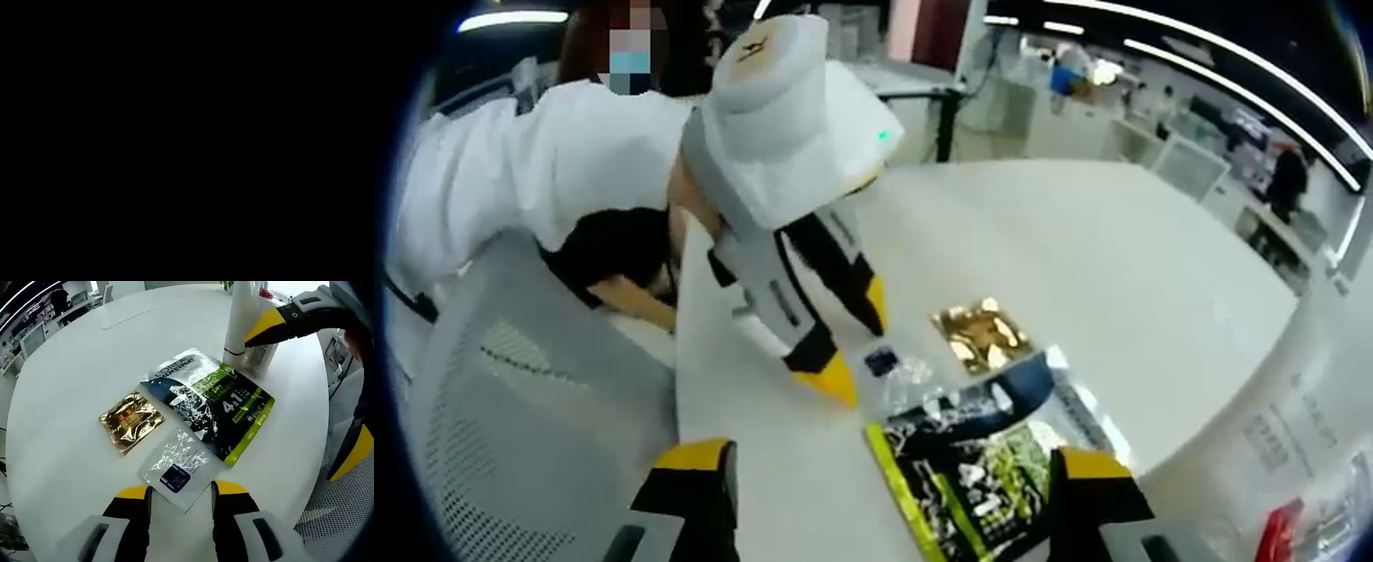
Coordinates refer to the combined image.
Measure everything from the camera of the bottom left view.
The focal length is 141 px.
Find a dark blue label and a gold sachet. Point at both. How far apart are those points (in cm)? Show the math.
Dark blue label: pixel (176, 467), depth ≈ 13.3 cm
Gold sachet: pixel (131, 419), depth ≈ 16.3 cm
Difference across the image ≈ 7.2 cm
Depth difference = 16.3 − 13.3 = 3.0 cm
Total distance = √(difference across the image² + depth difference²) = √(7.2² + 3.0²) = 7.8 cm
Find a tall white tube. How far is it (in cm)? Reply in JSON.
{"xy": [242, 305], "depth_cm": 10.4}
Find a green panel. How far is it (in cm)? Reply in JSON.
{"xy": [216, 402], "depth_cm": 16.2}
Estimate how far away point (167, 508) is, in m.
0.113
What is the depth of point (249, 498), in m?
0.064
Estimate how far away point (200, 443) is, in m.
0.143
